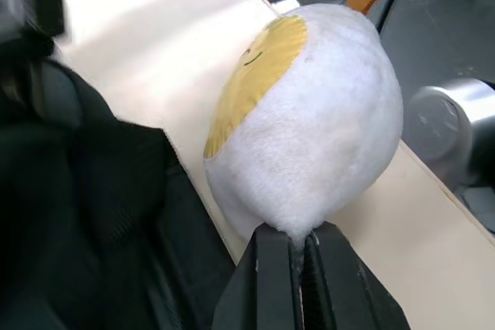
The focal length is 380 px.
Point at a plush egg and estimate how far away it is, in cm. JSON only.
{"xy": [312, 118], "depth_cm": 8.6}
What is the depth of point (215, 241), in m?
0.14
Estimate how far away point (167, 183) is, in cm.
14.2
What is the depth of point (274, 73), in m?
0.09
